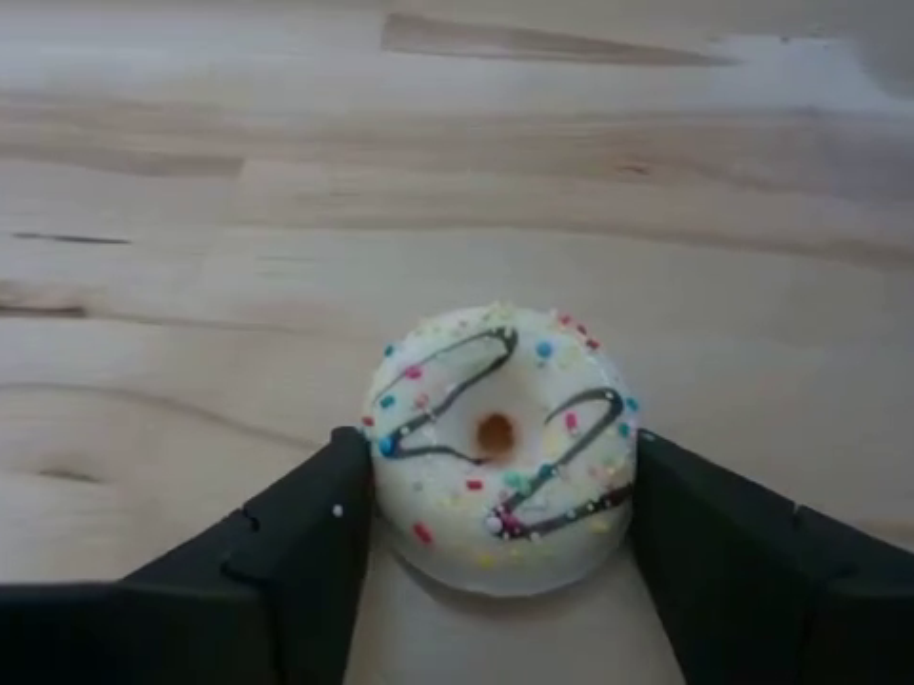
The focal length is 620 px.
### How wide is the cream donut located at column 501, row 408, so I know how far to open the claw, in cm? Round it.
About 4 centimetres

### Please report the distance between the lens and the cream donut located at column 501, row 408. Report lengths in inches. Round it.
About 4 inches

